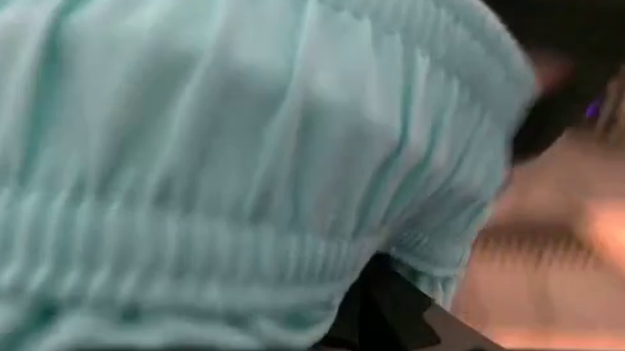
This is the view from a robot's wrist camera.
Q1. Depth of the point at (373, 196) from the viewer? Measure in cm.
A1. 7.1 cm.

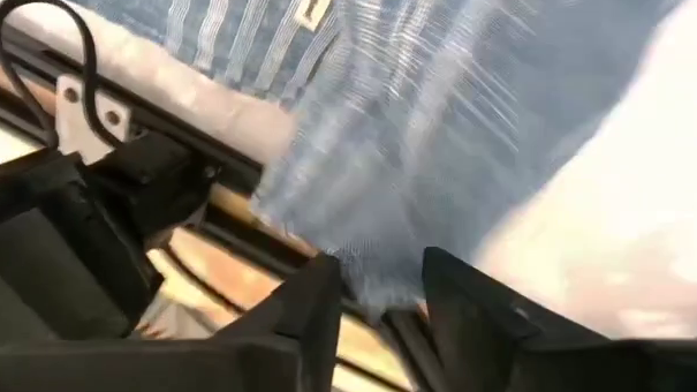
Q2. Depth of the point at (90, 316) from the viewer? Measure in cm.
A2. 14.3 cm.

